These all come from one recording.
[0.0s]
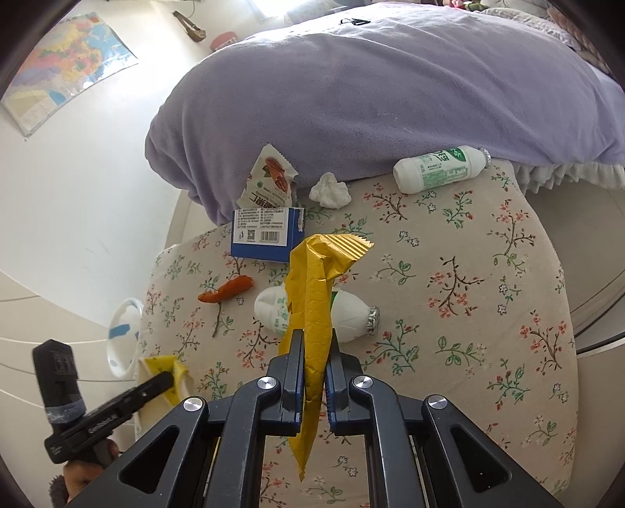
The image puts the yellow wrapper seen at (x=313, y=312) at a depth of 95 millimetres.
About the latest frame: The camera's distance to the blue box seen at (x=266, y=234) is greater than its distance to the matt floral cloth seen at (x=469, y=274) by 67 millimetres.
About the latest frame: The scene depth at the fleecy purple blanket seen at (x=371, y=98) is 203 millimetres.
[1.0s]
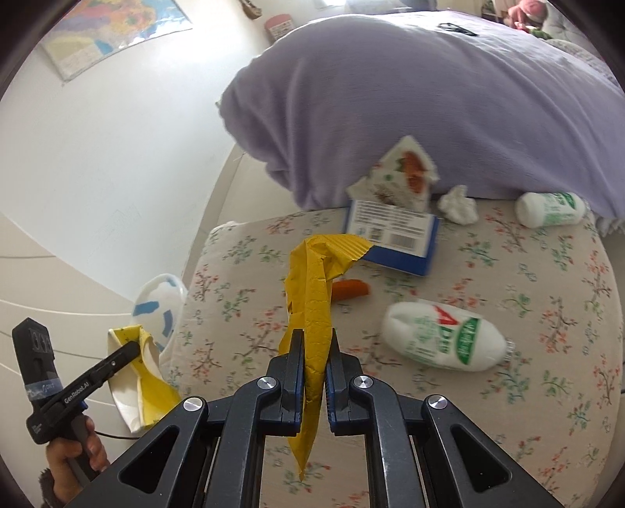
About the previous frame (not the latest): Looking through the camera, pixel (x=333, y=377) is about 79 millimetres away.
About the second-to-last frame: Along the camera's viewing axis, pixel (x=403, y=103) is 203 millimetres out.
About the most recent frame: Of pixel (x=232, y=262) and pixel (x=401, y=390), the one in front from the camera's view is pixel (x=401, y=390).
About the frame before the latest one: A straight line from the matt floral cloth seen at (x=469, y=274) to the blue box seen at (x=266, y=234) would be 207 millimetres long.
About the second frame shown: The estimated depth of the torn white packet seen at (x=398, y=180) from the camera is 218 millimetres.
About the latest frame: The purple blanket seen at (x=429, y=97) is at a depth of 163 millimetres.
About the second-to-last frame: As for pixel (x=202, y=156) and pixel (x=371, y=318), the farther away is pixel (x=202, y=156).
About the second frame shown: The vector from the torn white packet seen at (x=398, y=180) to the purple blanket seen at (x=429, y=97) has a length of 95 millimetres.
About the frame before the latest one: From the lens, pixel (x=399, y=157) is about 230 millimetres away.
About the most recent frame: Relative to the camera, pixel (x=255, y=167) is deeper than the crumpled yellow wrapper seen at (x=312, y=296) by 966 millimetres.
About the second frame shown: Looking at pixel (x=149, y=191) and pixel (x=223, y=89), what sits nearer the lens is pixel (x=149, y=191).
